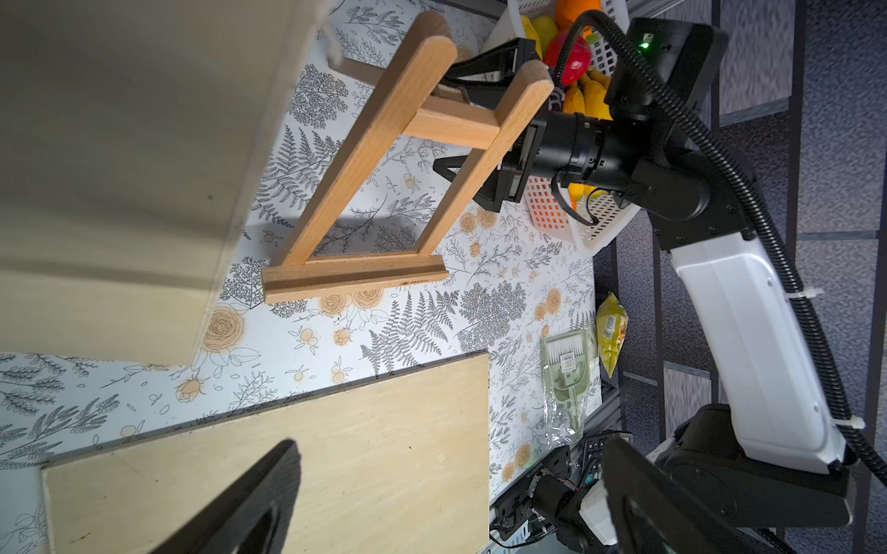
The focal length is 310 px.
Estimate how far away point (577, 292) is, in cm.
63.3
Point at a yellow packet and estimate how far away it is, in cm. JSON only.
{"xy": [611, 320], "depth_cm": 62.3}
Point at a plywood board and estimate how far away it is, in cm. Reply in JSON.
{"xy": [392, 439], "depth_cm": 40.0}
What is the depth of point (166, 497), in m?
0.27
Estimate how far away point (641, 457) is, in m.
0.08
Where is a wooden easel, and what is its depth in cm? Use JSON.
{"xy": [402, 110], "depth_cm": 16.3}
